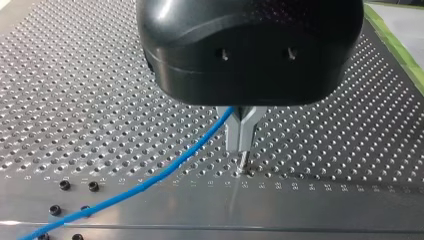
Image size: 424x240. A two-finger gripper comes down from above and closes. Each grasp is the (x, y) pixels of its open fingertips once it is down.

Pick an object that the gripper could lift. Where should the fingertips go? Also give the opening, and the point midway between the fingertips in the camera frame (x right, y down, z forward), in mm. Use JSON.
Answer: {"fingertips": [[158, 166], [175, 182]], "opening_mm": 30, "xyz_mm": [-56, 52, 350]}

